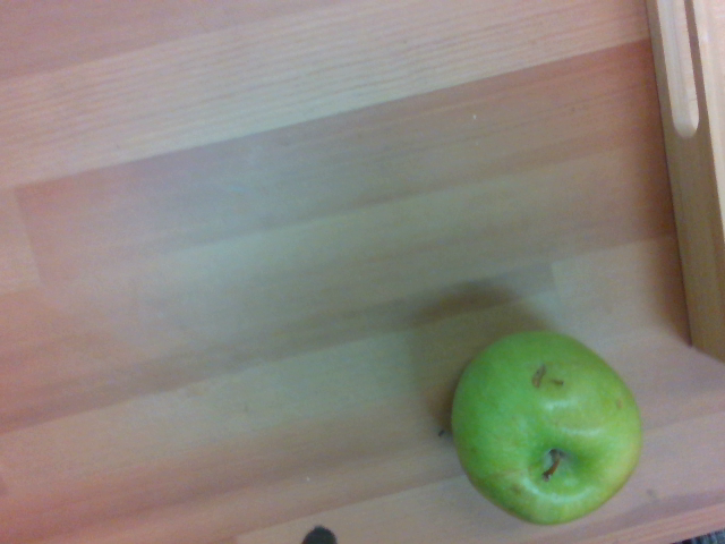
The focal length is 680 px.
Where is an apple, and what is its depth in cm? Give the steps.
Pixel: (547, 424)
Opposite edges: (479, 491), (607, 363)
Span in the image = sqrt((607 - 479)^2 + (491 - 363)^2) = 181 px
Physical span ≈ 6.4 cm
Depth = focal length * physical span / span in the image = 680 * 6.4 / 181 = 24.0 cm
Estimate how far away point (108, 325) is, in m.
0.276
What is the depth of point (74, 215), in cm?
26.9
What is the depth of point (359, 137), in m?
0.274
